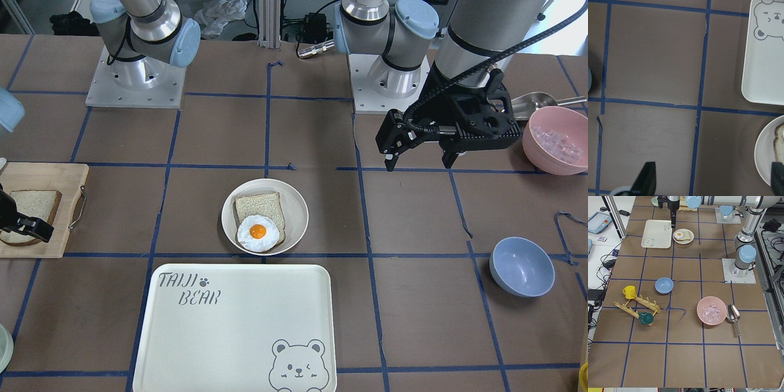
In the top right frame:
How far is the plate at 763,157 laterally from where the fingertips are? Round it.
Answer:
0.15 metres to the right.
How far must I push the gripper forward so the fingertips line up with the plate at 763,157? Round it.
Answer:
0.31 metres.
